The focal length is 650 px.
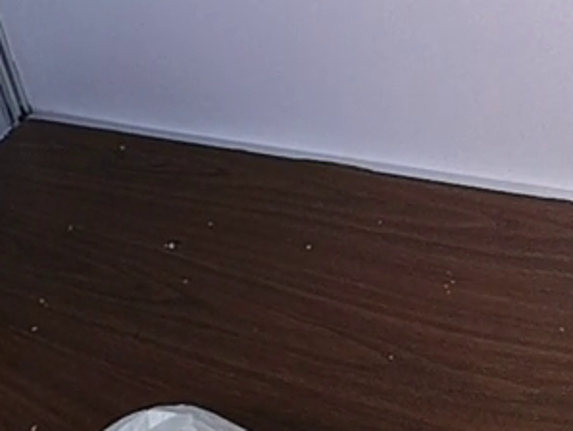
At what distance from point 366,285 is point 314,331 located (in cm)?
7.0

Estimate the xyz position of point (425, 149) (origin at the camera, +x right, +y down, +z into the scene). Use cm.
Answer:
(15.4, -7.0, 70.8)

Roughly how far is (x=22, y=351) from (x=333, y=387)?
28.0cm

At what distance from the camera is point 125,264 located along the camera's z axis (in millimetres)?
639

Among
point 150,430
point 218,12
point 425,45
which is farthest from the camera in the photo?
point 218,12

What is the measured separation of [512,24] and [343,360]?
34.4 cm

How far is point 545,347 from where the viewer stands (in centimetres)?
51.1

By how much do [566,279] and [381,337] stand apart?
0.18 m

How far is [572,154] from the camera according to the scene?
0.64m

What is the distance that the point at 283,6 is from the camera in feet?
2.19

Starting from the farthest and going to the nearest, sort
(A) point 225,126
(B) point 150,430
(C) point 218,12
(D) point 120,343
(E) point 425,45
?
(A) point 225,126, (C) point 218,12, (E) point 425,45, (D) point 120,343, (B) point 150,430

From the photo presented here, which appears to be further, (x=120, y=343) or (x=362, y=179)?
(x=362, y=179)

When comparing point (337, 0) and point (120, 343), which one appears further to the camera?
point (337, 0)

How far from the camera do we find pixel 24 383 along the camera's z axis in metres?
0.53

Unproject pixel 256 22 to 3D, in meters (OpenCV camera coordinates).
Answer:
(-0.030, -0.210, 0.691)

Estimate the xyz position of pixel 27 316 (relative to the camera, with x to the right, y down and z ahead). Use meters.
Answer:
(-0.245, 0.101, 0.589)

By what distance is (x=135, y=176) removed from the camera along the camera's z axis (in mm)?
755

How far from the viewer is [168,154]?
785 millimetres

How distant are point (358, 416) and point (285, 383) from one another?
0.07 m

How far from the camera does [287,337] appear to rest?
21.68 inches

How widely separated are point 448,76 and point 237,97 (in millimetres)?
256

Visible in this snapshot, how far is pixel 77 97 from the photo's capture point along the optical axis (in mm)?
875

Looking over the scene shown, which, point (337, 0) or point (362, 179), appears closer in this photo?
point (337, 0)
